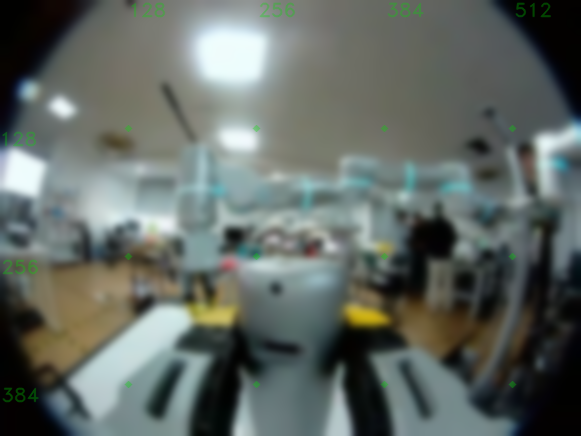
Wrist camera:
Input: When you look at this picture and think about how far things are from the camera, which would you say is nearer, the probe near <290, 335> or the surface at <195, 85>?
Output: The probe near <290, 335>.
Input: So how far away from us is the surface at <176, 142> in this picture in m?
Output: 2.86 m.
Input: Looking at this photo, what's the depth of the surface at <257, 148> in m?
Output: 3.40 m.
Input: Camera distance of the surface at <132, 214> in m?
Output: 4.01 m.
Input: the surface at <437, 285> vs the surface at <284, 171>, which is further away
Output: The surface at <284, 171>.
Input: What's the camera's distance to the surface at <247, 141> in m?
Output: 3.04 m.
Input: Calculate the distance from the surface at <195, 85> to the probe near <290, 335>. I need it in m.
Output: 2.49 m.
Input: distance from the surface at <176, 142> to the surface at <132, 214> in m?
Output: 2.97 m.
